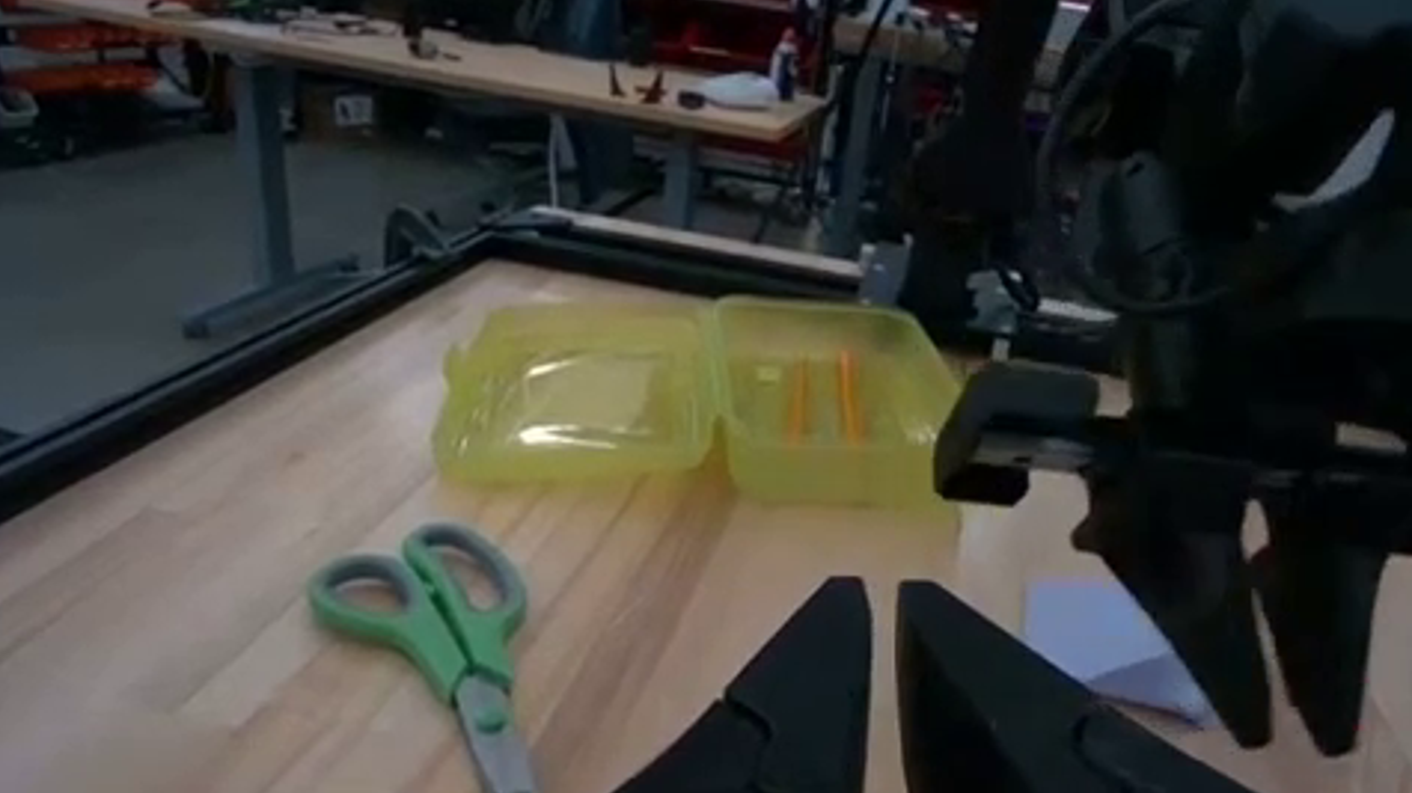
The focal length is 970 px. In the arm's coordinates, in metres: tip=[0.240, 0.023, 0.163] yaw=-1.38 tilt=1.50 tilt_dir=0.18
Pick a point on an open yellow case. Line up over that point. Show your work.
Open yellow case: pixel (711, 396)
Where the gripper would land: below the image
Error right in the image ≈ -0.045 m
Error up in the image ≈ 0.419 m
Image right, in the arm's axes = (cos(yaw), sin(yaw)) = (cos(-1.38), sin(-1.38)) = (0.190, -0.982)
Image up, in the arm's axes = (-sin(yaw), cos(yaw)) = (0.982, 0.190)
Move = error right * image right + error up * image up = -0.045 * (0.190, -0.982) + 0.419 * (0.982, 0.190) = (0.403, 0.124) m
Target = tip + move = (0.240, 0.023) + (0.403, 0.124) = (0.643, 0.147) m
Length of the move = sqrt(0.403^2 + 0.124^2) = 0.422 m
Lined up to begin with (within 0.02 m)? 0.422 >= 0.02, so no
